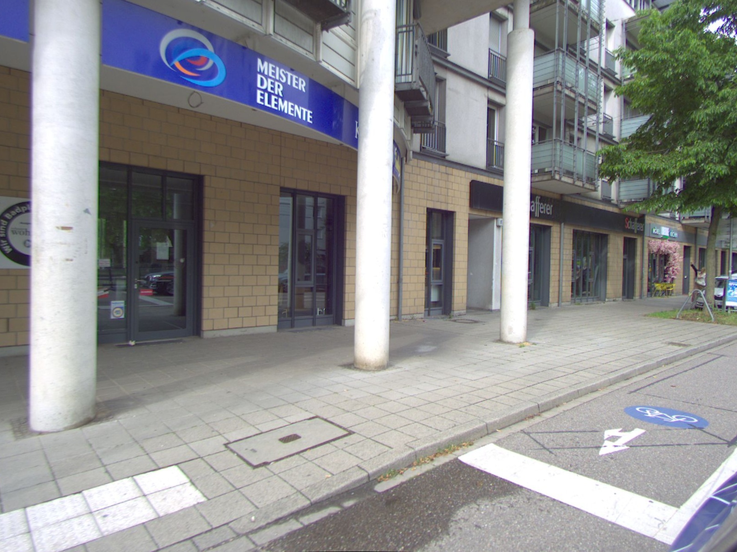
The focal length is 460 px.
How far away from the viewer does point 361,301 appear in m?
6.37

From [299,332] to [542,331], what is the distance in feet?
18.1

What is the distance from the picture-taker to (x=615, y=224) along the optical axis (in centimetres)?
2057

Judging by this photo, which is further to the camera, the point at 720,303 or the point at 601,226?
the point at 601,226

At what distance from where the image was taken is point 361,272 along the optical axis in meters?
6.35

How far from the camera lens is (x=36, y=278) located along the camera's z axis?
382 centimetres

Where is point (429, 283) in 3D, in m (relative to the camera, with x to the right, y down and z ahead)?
(1.74, 0.20, 13.29)

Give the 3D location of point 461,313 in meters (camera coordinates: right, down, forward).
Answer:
(2.73, 1.08, 13.61)

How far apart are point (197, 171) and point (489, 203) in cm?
896

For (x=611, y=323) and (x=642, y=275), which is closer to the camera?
(x=611, y=323)

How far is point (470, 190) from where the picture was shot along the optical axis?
1383 cm

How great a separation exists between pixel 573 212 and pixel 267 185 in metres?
13.2

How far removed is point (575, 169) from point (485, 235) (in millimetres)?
3667

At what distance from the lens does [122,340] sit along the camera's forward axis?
789 centimetres

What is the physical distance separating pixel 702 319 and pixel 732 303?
2591mm

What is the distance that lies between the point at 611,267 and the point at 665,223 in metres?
7.27

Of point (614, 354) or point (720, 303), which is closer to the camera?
point (614, 354)

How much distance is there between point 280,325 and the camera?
32.9 ft

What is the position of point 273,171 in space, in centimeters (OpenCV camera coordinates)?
(-197, -207, 935)

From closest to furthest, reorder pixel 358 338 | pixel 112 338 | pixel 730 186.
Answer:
1. pixel 358 338
2. pixel 112 338
3. pixel 730 186

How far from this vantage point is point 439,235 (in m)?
14.1

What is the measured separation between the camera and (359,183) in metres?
6.35

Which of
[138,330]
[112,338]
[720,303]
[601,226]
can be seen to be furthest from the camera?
[601,226]
